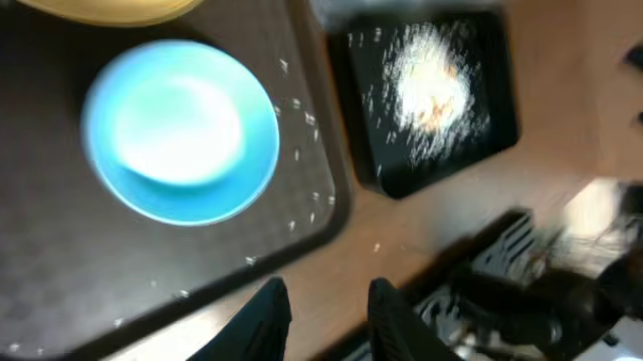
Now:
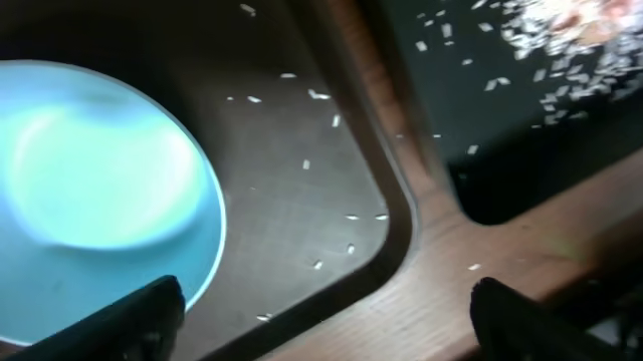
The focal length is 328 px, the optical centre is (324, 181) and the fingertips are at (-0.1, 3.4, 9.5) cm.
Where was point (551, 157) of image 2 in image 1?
[415, 179]
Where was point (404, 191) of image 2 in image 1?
[347, 180]
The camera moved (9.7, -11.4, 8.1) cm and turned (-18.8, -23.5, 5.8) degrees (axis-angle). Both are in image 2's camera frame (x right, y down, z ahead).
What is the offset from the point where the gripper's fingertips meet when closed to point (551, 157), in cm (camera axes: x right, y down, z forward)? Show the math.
Match in image 1: (415, 179)
Lens distortion: small
Without the rotation = (415, 179) rotated by (18.8, 23.5, -5.8) degrees = (598, 29)
Parallax in y = 29 − 157 = -128 px
Pixels from centre = 29 − 181 = -152 px
Depth = (focal length × move down − pixels from centre × move ahead) / parallax = (328 × (-11.4) − (-152) × 8.1) / (-128) = (-3739.2 − (-1231.2)) / (-128) = -2508 / (-128) = 19.6 cm
Right of the camera ≈ 13.8 cm
Down from the camera ≈ -1.4 cm
Offset = (right, down, depth) − fingertips = (13.8, -1.4, 19.6) − (-0.1, 3.4, 9.5) = (13.9, -4.8, 10.1) cm
Would closing now pinch that exact spot? no
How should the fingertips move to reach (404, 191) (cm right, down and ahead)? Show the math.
Match in image 1: (347, 180)
Lens distortion: small
Without the rotation = (347, 180) rotated by (18.8, 23.5, -5.8) degrees = (496, 48)
Parallax in y = 48 − 191 = -143 px
Pixels from centre = 48 − 181 = -133 px
Depth = (focal length × move down − pixels from centre × move ahead) / parallax = (328 × (-11.4) − (-133) × 8.1) / (-143) = (-3739.2 − (-1077.3)) / (-143) = -2661.9 / (-143) = 18.6 cm
Right of the camera = (x − centre x) × depth / focal length = (404 − 324) × 18.6 / 328 = 4.5 cm
Down from the camera = (y − centre y) × depth / focal length = (191 − 181) × 18.6 / 328 = 0.6 cm
Offset = (right, down, depth) − fingertips = (4.5, 0.6, 18.6) − (-0.1, 3.4, 9.5) = (4.6, -2.8, 9.1) cm
Would closing now pinch that exact spot? no
